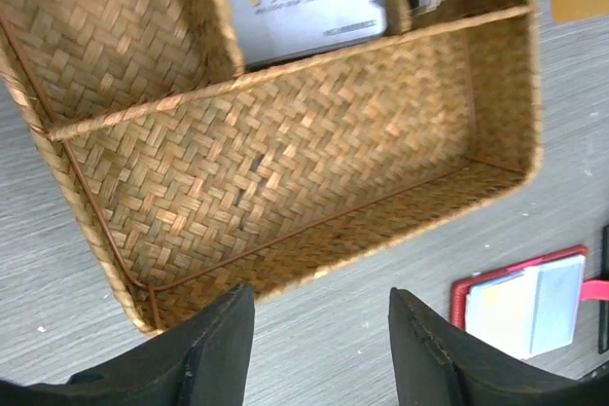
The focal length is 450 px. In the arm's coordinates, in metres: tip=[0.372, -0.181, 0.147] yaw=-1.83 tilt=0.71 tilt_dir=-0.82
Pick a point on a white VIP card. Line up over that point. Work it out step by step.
White VIP card: pixel (292, 23)
Where the gripper would land: (228, 211)
Offset right in the picture ≈ 0.028 m
Offset up in the picture ≈ 0.098 m
Picture right, in the arm's axes = (cos(yaw), sin(yaw)) = (cos(-1.83), sin(-1.83)) = (-0.256, -0.967)
Picture up, in the arm's axes = (-sin(yaw), cos(yaw)) = (0.967, -0.256)
Move = offset right · picture right + offset up · picture up = 0.028 · (-0.256, -0.967) + 0.098 · (0.967, -0.256) = (0.088, -0.052) m
New position = tip + move = (0.372, -0.181) + (0.088, -0.052) = (0.460, -0.233) m
Distance to move = √(0.088² + (-0.052)²) = 0.102 m
Lined up before moving (within 0.02 m)? 0.102 ≥ 0.02, so no
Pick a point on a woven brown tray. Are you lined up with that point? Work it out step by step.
Woven brown tray: pixel (241, 175)
Where the gripper would land: (228, 211)
Offset right in the picture ≈ 0.009 m
Offset up in the picture ≈ 0.021 m
Picture right, in the arm's axes = (cos(yaw), sin(yaw)) = (cos(-1.83), sin(-1.83)) = (-0.256, -0.967)
Picture up, in the arm's axes = (-sin(yaw), cos(yaw)) = (0.967, -0.256)
Move = offset right · picture right + offset up · picture up = 0.009 · (-0.256, -0.967) + 0.021 · (0.967, -0.256) = (0.018, -0.014) m
New position = tip + move = (0.372, -0.181) + (0.018, -0.014) = (0.390, -0.195) m
Distance to move = √(0.018² + (-0.014)²) = 0.023 m
Lined up (within 0.02 m)? 0.023 ≥ 0.02, so no
